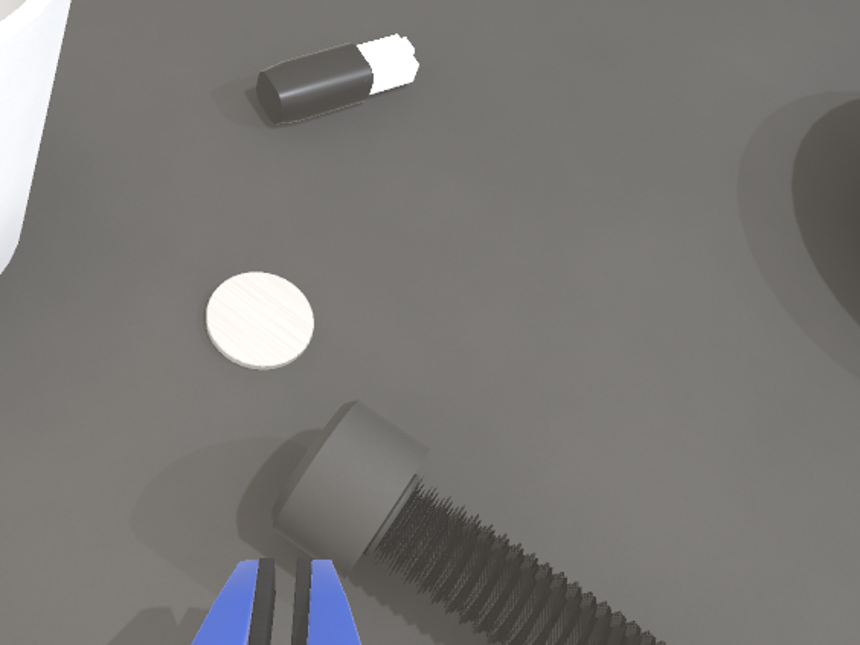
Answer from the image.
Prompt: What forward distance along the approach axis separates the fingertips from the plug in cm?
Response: 12.6

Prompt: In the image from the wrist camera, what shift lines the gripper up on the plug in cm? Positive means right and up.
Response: 0.7, 7.0

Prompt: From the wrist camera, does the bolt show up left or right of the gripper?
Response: right

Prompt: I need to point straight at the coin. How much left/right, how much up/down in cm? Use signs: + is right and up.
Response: -1.0, 1.9

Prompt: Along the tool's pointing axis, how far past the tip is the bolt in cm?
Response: 2.8

